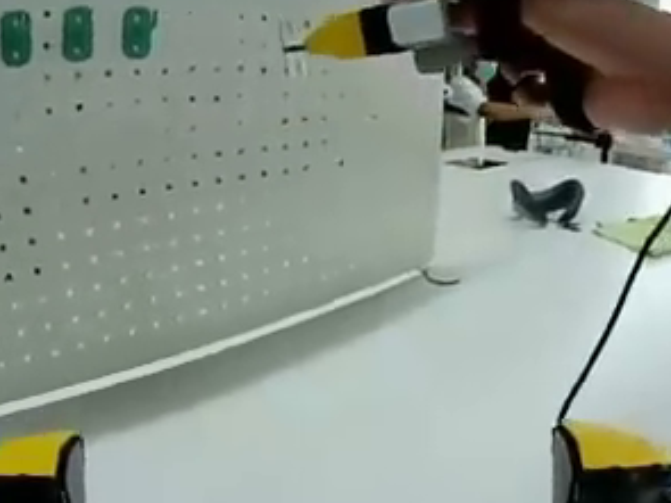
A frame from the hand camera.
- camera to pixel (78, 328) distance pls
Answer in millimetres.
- 377 millimetres
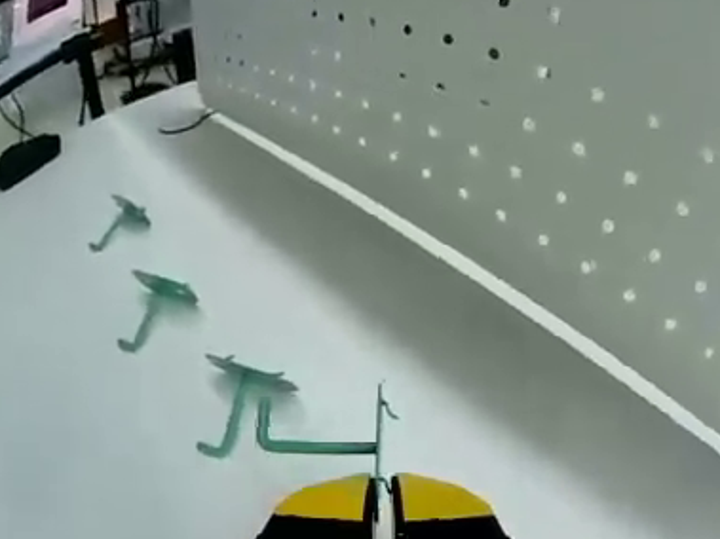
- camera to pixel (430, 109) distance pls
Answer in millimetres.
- 196 millimetres
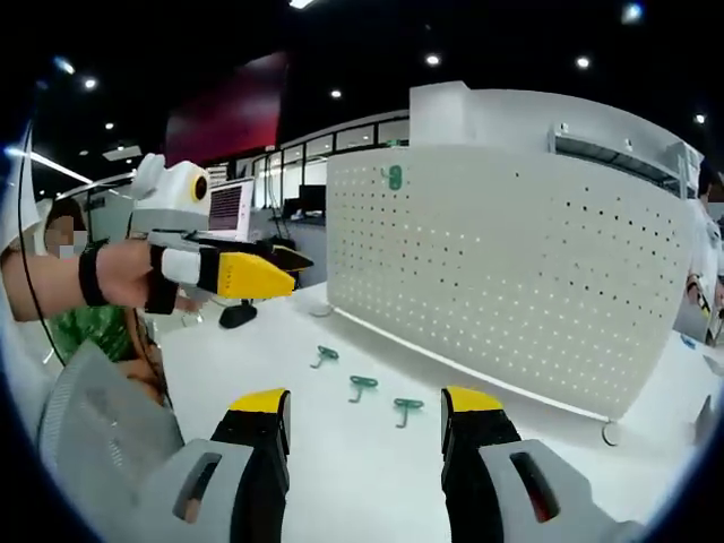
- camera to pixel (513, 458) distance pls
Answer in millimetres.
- 45 millimetres
